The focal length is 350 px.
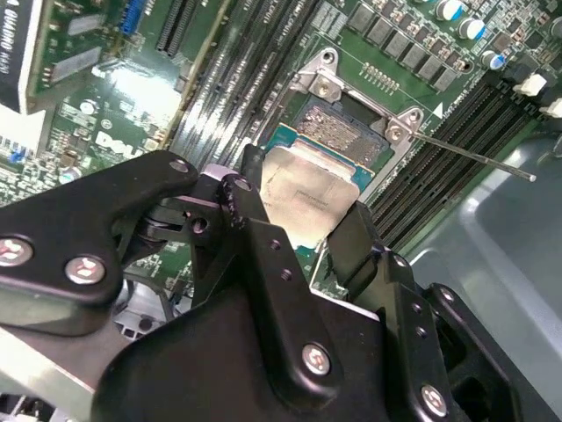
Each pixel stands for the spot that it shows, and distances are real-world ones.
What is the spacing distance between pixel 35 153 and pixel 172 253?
99 millimetres

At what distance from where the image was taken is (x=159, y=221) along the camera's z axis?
10.3cm

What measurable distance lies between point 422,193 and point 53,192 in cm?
19.2

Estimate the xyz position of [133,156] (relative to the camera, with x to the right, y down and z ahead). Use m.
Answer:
(-0.083, -0.030, 0.197)

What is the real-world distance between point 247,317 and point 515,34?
0.18 metres

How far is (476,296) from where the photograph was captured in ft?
0.59

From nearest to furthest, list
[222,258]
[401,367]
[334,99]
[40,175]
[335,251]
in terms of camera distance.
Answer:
[401,367], [222,258], [335,251], [334,99], [40,175]

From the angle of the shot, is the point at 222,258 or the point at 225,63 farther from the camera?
the point at 225,63

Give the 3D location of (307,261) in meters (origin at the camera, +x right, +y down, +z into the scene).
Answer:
(0.019, 0.036, 0.239)

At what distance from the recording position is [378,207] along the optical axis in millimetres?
215

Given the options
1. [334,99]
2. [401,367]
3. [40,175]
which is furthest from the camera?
[40,175]

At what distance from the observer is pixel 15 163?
19.7cm

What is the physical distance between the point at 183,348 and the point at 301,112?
0.14 meters

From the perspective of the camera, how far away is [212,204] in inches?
4.34

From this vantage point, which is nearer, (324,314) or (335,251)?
(324,314)

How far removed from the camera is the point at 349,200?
15.0 centimetres

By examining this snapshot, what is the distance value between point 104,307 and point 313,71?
146mm

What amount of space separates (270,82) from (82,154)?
0.11 m

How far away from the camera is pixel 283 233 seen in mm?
97

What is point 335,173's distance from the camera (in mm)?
143

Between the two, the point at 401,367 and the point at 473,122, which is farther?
the point at 473,122

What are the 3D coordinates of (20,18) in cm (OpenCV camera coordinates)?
(-7.3, -5.3, 9.6)

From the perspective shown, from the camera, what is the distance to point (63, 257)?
62 mm
